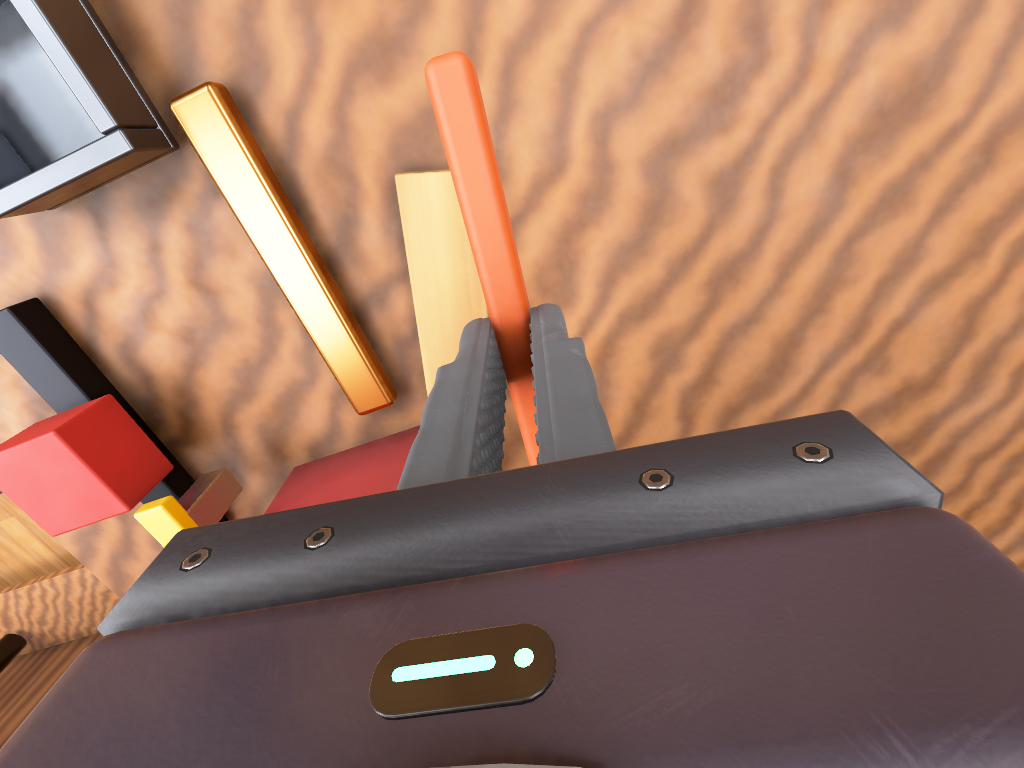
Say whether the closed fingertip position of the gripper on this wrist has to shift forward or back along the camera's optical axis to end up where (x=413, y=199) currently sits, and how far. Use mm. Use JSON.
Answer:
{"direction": "forward", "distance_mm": 110}

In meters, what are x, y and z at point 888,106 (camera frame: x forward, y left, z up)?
(0.284, -0.219, 0.162)

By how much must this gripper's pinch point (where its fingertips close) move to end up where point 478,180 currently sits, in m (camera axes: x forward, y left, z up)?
(-0.036, 0.012, 0.046)

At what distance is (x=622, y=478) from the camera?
0.228 feet

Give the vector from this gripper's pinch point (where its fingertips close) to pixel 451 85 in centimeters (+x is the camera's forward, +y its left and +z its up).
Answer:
(-4.8, 1.9, 6.8)

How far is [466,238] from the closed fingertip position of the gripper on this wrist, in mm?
145

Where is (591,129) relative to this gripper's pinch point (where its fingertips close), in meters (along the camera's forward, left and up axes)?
(0.105, -0.045, 0.135)

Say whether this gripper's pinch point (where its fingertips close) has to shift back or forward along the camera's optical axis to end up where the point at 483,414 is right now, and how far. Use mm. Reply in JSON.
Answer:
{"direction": "back", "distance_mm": 59}

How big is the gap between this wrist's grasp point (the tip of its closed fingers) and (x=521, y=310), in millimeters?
19

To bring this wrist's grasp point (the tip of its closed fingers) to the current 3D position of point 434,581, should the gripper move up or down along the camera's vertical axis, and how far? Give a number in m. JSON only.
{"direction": "down", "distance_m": 0.041}

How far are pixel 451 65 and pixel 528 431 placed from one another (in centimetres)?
12.3

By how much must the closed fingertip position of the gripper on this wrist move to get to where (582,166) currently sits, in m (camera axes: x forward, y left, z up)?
(0.114, -0.041, 0.117)

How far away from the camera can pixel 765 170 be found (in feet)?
0.984

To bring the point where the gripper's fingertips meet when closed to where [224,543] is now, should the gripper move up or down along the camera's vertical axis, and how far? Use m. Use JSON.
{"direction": "down", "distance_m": 0.042}

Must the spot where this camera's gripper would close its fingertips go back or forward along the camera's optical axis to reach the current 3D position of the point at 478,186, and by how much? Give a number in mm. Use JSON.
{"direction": "back", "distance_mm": 35}

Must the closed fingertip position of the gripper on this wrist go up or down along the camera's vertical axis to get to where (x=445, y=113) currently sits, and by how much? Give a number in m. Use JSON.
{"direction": "up", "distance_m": 0.062}

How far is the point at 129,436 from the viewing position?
34.9 centimetres

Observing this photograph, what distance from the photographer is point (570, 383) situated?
119 mm
